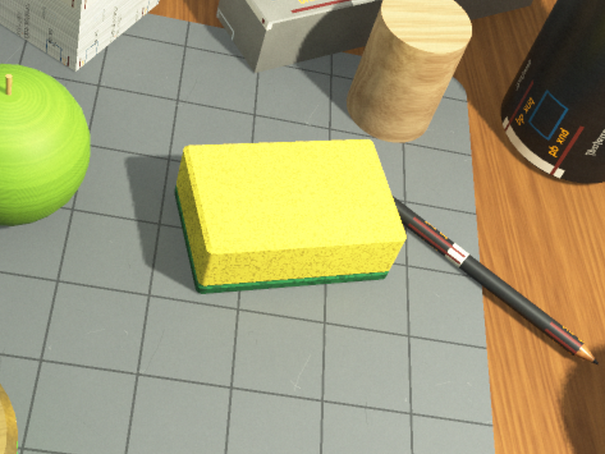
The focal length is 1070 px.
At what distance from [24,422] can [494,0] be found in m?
0.38

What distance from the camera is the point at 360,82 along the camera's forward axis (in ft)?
1.84

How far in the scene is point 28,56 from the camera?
21.69 inches

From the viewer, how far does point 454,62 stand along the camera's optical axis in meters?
0.54

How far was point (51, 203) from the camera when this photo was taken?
0.46 meters

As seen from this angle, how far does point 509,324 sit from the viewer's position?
523 mm

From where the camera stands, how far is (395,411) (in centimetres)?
47.5

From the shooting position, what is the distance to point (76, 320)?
0.47m

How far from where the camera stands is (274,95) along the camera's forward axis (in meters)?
0.57

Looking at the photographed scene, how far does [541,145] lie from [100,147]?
0.23m

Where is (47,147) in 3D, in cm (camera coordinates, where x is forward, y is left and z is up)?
(44.6, 10.6, 3.3)

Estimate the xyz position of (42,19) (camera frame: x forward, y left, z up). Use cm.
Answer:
(53.9, 13.0, 10.4)

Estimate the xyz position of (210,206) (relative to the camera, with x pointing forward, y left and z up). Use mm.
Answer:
(475, 41, 9)

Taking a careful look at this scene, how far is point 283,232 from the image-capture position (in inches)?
18.74
